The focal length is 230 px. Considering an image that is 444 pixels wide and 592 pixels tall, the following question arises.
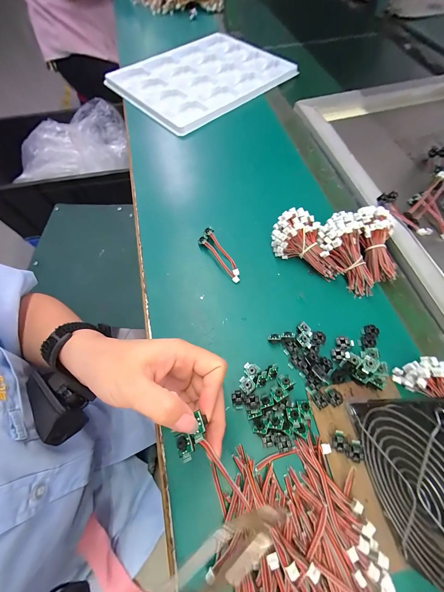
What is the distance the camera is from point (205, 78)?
55.9 cm

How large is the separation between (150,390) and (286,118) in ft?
1.858

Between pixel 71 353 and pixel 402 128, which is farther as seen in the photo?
pixel 402 128

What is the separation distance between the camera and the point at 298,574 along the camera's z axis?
173mm

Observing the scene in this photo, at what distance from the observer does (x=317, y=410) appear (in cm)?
24.0

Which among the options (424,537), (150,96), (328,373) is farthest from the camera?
(150,96)

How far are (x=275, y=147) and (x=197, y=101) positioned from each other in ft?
0.661

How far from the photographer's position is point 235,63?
1.930 ft

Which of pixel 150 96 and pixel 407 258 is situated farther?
pixel 150 96

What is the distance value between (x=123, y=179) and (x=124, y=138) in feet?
0.715

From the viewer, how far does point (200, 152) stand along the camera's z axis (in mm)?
491

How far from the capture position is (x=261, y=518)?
11.1 centimetres

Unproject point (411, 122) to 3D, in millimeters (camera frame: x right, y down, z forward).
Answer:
(389, -356, 475)

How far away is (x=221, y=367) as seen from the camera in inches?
6.98

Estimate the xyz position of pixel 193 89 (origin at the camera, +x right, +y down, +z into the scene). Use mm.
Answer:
(-65, -476, 535)

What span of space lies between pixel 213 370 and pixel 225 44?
0.886 m

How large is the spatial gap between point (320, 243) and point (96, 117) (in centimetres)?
88.2

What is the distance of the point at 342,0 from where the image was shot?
0.819 m

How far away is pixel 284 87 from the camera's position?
0.580m

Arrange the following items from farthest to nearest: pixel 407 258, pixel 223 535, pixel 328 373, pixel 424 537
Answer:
pixel 407 258 → pixel 328 373 → pixel 424 537 → pixel 223 535

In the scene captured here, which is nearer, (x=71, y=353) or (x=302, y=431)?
(x=71, y=353)

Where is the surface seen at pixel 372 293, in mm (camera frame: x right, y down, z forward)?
(190, -3, 294)

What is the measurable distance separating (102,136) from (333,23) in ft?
3.153
